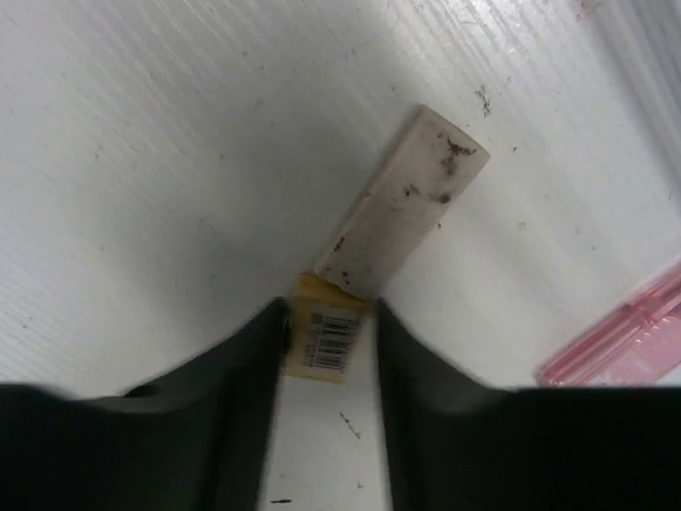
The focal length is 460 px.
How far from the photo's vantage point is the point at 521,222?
0.439 ft

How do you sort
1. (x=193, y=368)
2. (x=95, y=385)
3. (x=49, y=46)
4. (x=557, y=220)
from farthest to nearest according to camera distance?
(x=95, y=385) > (x=557, y=220) > (x=49, y=46) > (x=193, y=368)

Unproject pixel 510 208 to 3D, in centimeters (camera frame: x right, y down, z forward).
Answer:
(4.9, -1.4, 13.2)

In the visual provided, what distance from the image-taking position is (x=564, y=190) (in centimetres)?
12.9

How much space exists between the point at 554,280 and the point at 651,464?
0.404ft

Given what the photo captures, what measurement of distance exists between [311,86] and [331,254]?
0.045 metres

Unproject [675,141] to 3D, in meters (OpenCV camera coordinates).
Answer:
(0.091, -0.031, 0.122)

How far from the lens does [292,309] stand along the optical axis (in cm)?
13.7

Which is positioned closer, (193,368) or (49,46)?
(193,368)

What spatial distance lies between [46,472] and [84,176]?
112mm

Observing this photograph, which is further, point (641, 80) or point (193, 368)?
point (641, 80)

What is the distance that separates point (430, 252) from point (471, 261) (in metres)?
0.013

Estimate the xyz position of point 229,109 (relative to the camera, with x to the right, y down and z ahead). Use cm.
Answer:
(-2.9, -3.8, 12.0)

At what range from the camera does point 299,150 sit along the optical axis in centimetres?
12.5

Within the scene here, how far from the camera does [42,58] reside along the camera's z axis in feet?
0.375

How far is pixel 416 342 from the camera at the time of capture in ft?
0.344

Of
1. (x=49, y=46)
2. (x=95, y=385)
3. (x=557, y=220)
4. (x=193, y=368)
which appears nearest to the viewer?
(x=193, y=368)

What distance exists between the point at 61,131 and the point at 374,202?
0.086 m

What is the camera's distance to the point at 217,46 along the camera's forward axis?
0.368 ft

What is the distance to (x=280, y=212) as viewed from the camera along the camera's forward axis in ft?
0.438

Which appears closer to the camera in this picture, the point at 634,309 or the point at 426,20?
the point at 426,20

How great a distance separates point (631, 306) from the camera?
0.146 metres

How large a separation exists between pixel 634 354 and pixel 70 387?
0.196 meters
